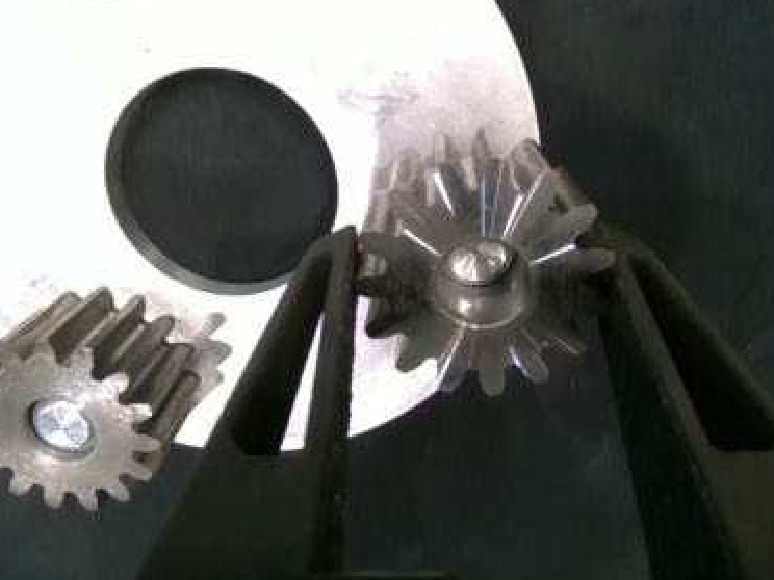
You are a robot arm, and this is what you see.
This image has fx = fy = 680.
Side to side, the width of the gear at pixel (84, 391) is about 38 millimeters.
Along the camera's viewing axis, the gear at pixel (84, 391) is 132 millimeters out.
